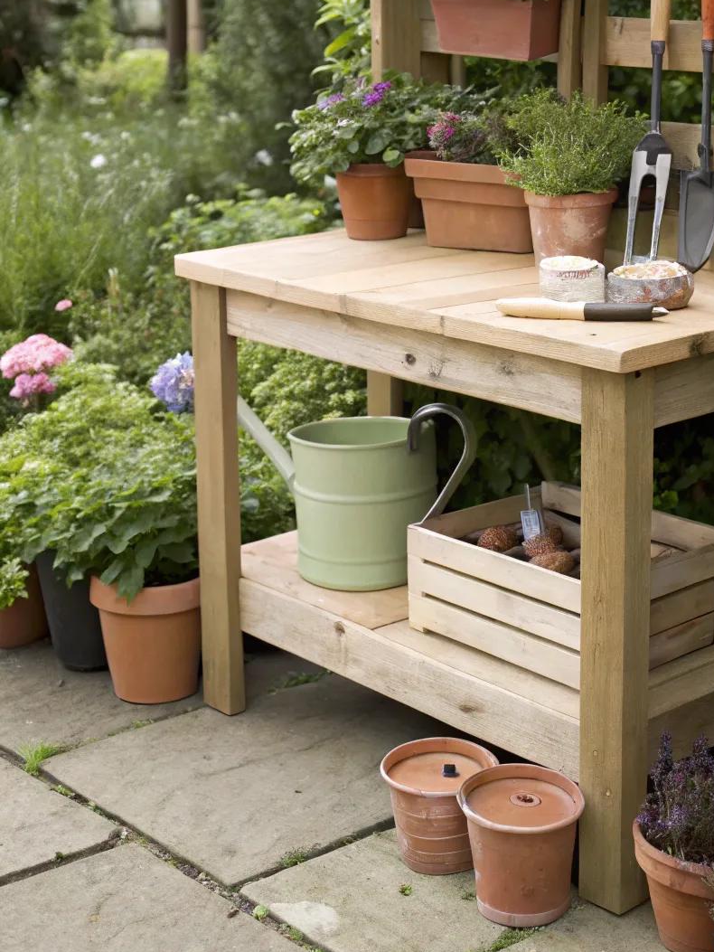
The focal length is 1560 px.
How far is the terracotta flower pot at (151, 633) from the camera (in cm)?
346.3
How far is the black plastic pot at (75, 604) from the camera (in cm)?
361.5
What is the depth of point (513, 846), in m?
2.58
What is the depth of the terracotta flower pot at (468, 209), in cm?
316.8
